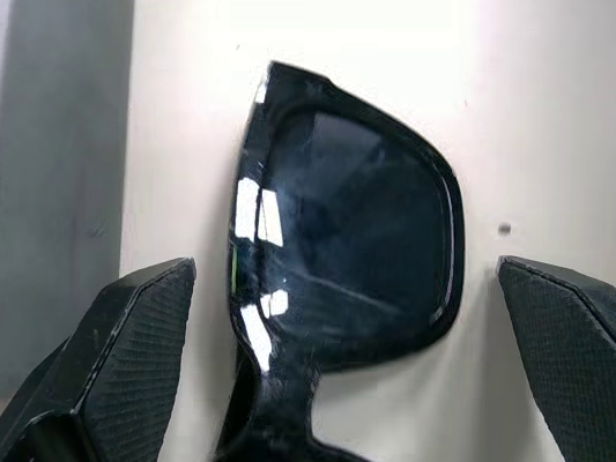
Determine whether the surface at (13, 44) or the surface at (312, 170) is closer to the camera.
surface at (13, 44)
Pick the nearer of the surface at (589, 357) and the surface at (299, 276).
surface at (589, 357)
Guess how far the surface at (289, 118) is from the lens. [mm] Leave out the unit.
106
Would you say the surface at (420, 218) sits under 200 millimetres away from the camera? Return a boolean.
true
